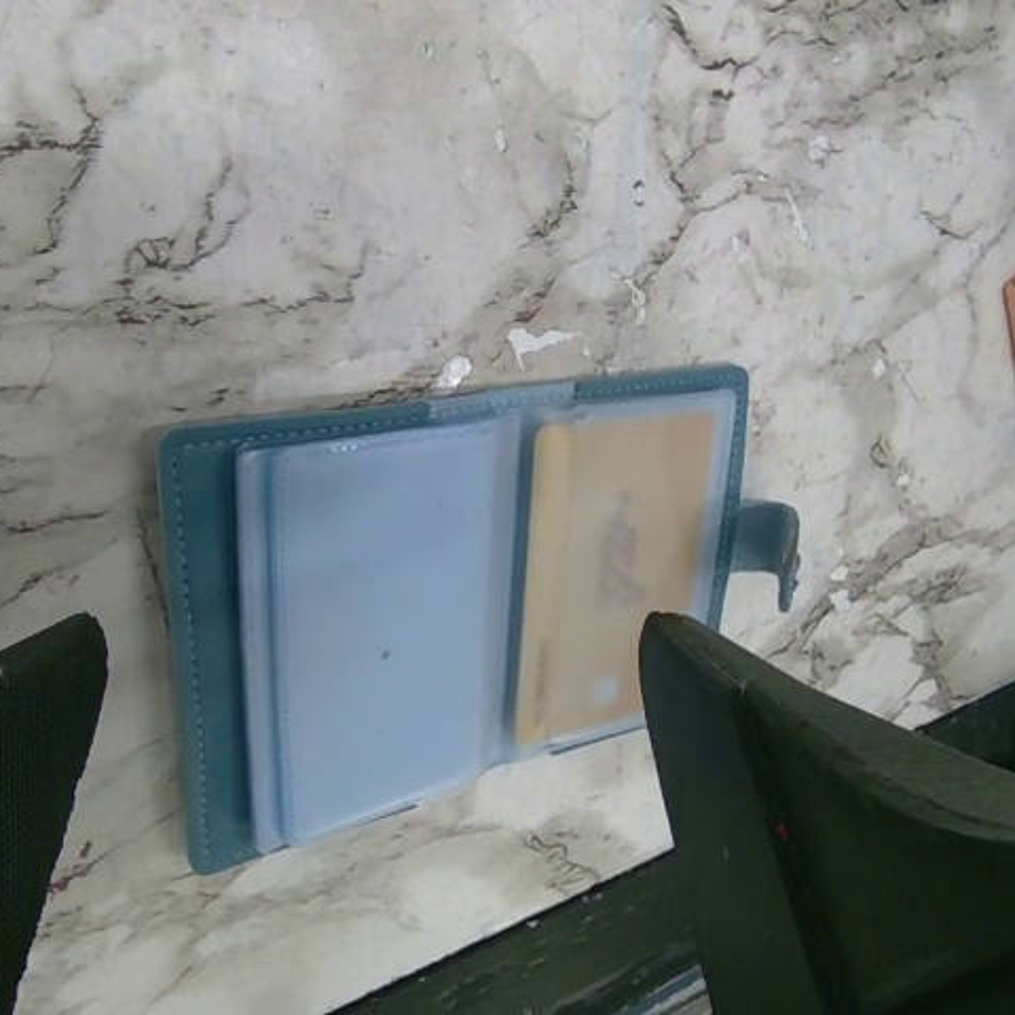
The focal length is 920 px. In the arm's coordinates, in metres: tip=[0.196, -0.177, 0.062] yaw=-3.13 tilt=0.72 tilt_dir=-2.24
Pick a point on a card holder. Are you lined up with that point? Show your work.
Card holder: pixel (373, 548)
Going straight down, the gripper lands at: (279, 553)
Error right in the picture ≈ 0.021 m
Error up in the picture ≈ -0.002 m
Picture right, in the arm's axes = (cos(yaw), sin(yaw)) = (cos(-3.13), sin(-3.13)) = (-1.000, -0.012)
Picture up, in the arm's axes = (-sin(yaw), cos(yaw)) = (0.012, -1.000)
Move = error right × picture right + error up × picture up = 0.021 × (-1.000, -0.012) + (-0.002) × (0.012, -1.000) = (-0.021, 0.002) m
Target = tip + move = (0.196, -0.177) + (-0.021, 0.002) = (0.175, -0.175) m
Length of the move = √((-0.021)² + 0.002²) = 0.021 m
Lined up (within 0.02 m)? 0.021 ≥ 0.02, so no
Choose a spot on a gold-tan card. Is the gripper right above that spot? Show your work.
Gold-tan card: pixel (616, 517)
Going straight down, the gripper lands at: (279, 553)
Error right in the picture ≈ 0.090 m
Error up in the picture ≈ -0.008 m, ignoring height (the point only appears above the landing spot because of the viewpoint)
Picture right, in the arm's axes = (cos(yaw), sin(yaw)) = (cos(-3.13), sin(-3.13)) = (-1.000, -0.012)
Picture up, in the arm's axes = (-sin(yaw), cos(yaw)) = (0.012, -1.000)
Move = error right × picture right + error up × picture up = 0.090 × (-1.000, -0.012) + (-0.008) × (0.012, -1.000) = (-0.090, 0.007) m
Target = tip + move = (0.196, -0.177) + (-0.090, 0.007) = (0.106, -0.170) m
Length of the move = √((-0.090)² + 0.007²) = 0.090 m
Lined up (within 0.02 m)? 0.090 ≥ 0.02, so no
